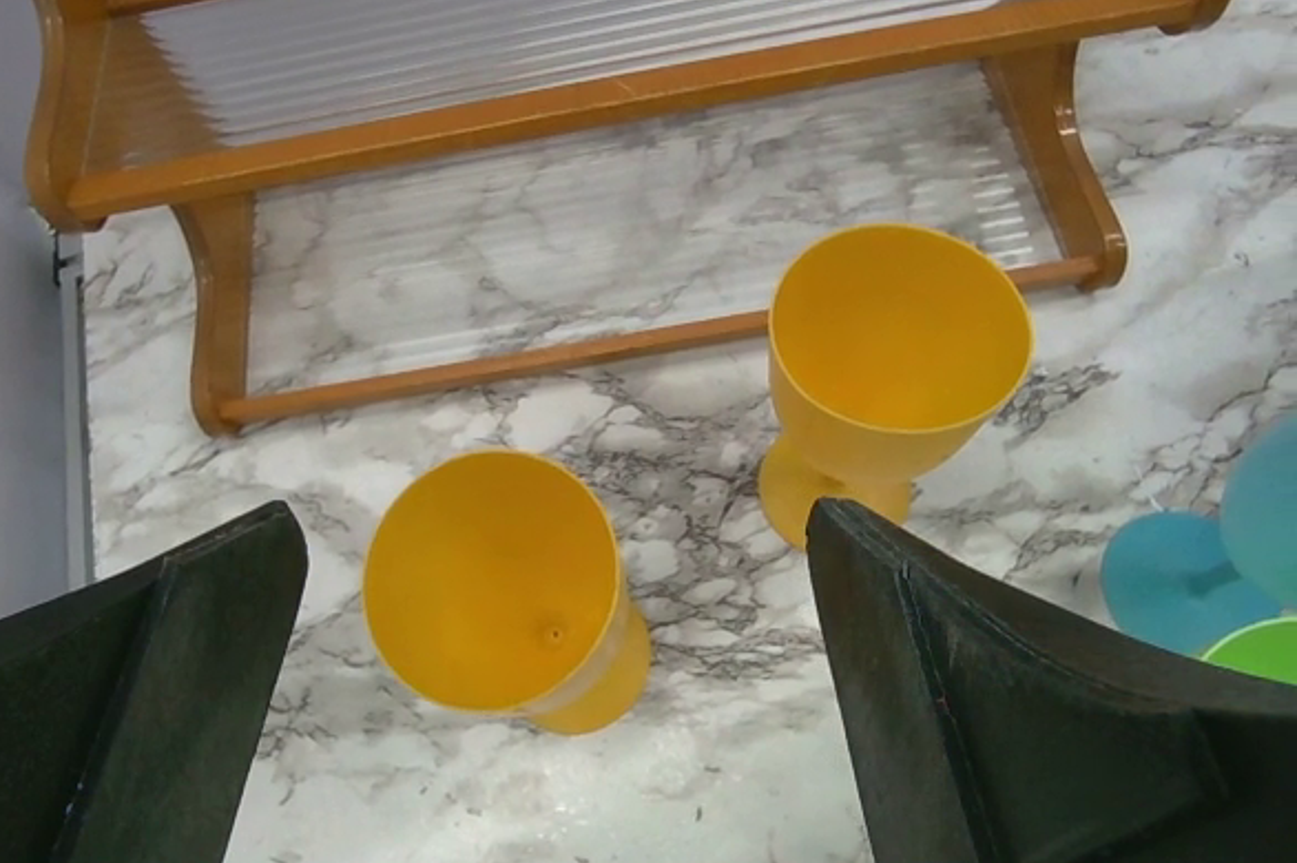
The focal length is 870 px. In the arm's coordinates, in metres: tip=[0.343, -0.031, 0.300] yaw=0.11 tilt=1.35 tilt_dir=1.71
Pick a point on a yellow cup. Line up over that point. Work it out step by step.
Yellow cup: at (901, 328)
Going straight down, the gripper lands at: (652, 730)
Error right in the picture ≈ 0.110 m
Error up in the picture ≈ 0.131 m
Picture right, in the arm's axes = (cos(yaw), sin(yaw)) = (cos(0.11), sin(0.11)) = (0.994, 0.110)
Picture up, in the arm's axes = (-sin(yaw), cos(yaw)) = (-0.110, 0.994)
Move = error right × picture right + error up × picture up = 0.110 × (0.994, 0.110) + 0.131 × (-0.110, 0.994) = (0.095, 0.142) m
Goal = tip + move = (0.343, -0.031) + (0.095, 0.142) = (0.438, 0.111) m
Length of the move = √(0.095² + 0.142²) = 0.171 m
Lined up to begin with (within 0.02 m)? 0.171 ≥ 0.02, so no
